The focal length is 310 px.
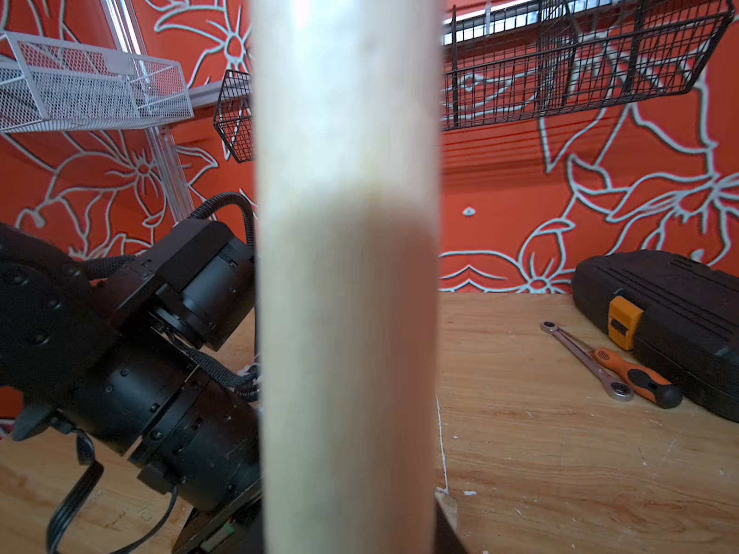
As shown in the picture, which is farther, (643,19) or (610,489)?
(643,19)

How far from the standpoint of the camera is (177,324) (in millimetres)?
183

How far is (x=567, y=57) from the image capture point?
0.423 meters

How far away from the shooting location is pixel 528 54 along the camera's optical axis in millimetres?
416

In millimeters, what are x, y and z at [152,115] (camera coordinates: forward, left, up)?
(545, 404, 280)

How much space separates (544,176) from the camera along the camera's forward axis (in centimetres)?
51.6

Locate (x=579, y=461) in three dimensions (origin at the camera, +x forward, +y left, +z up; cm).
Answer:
(29.3, -18.7, -15.4)

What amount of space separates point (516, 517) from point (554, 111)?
467 mm

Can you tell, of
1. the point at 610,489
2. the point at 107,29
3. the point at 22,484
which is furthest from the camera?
the point at 107,29

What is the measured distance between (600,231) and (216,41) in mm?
738

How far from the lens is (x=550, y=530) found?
249 millimetres

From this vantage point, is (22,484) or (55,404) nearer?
(55,404)

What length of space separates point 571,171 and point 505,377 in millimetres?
328

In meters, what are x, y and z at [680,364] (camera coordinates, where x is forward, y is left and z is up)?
(0.334, -0.311, -0.082)

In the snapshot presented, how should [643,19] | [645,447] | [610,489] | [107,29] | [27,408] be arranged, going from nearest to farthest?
[27,408]
[610,489]
[645,447]
[643,19]
[107,29]

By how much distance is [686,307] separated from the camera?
0.358 m

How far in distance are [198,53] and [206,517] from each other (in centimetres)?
69.4

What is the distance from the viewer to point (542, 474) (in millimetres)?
286

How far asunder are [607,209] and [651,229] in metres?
0.070

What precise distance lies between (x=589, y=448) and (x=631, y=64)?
41.8 centimetres

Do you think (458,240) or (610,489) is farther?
(458,240)

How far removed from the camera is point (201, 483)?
0.167 meters

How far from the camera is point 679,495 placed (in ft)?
0.865
